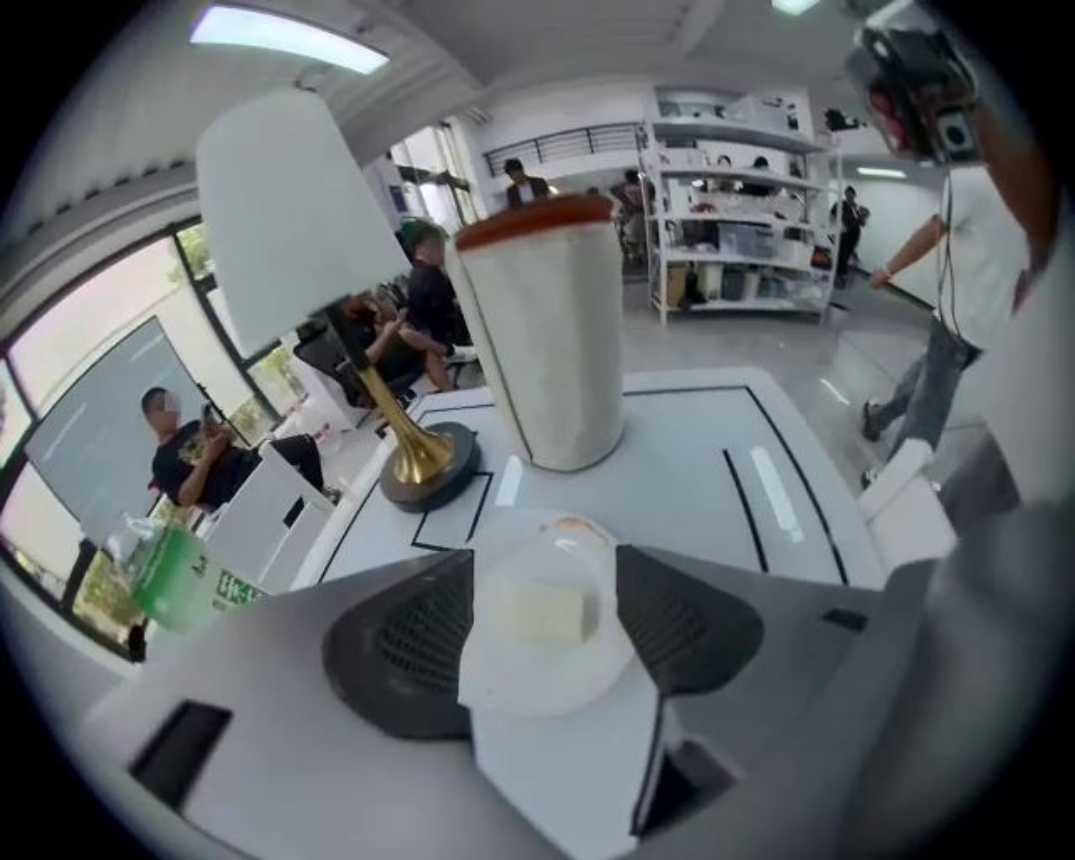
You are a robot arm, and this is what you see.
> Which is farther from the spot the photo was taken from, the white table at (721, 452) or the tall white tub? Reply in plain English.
The white table, by depth.
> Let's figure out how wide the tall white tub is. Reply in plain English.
Close to 4.7 in.
